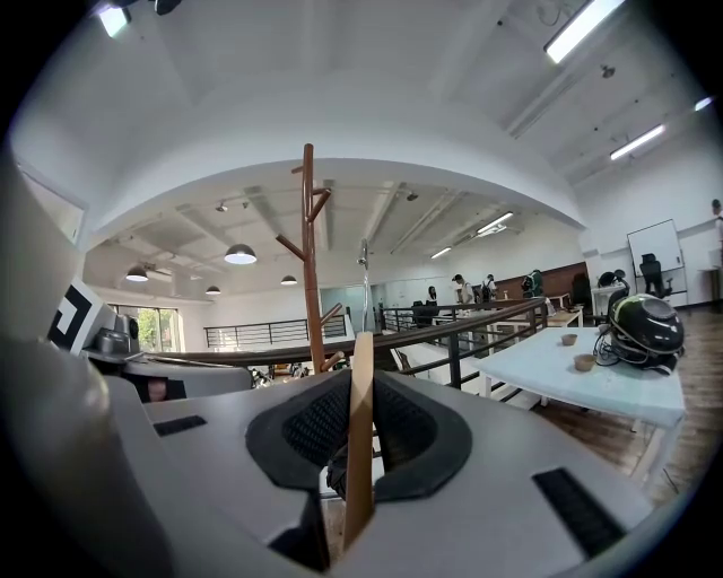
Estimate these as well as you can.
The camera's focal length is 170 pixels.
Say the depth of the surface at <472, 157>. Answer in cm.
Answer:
134.5
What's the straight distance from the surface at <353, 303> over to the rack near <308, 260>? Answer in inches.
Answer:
263.3
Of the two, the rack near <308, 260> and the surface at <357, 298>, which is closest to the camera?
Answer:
rack near <308, 260>
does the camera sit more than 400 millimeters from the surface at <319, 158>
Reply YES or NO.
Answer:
YES
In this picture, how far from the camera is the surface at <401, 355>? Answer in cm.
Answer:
527.9
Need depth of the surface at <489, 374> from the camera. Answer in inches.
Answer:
31.0
